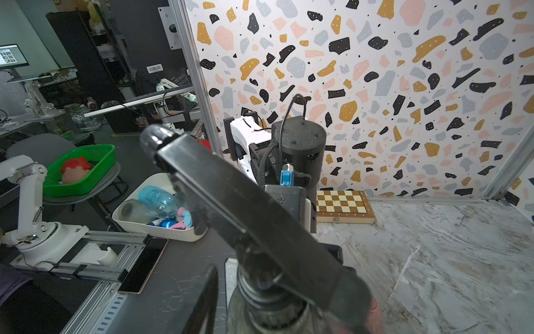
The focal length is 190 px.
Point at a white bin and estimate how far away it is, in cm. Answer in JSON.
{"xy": [173, 234], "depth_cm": 61.5}
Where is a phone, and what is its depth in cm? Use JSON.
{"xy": [136, 280], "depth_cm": 55.3}
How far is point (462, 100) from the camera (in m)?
0.554
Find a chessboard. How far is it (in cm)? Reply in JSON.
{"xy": [342, 205], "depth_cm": 66.0}
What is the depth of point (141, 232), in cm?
66.1
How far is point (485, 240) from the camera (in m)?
0.544
